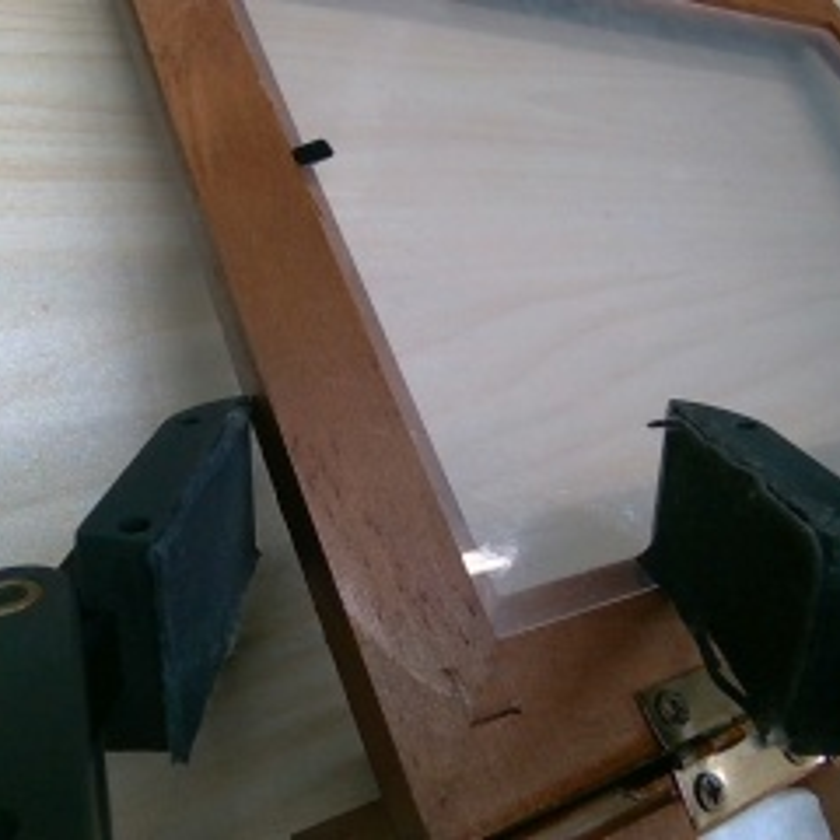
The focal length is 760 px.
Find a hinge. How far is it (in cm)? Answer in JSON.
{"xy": [733, 768], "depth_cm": 9.1}
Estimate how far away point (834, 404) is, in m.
0.211
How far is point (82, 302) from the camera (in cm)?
12.9
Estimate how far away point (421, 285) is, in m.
0.162
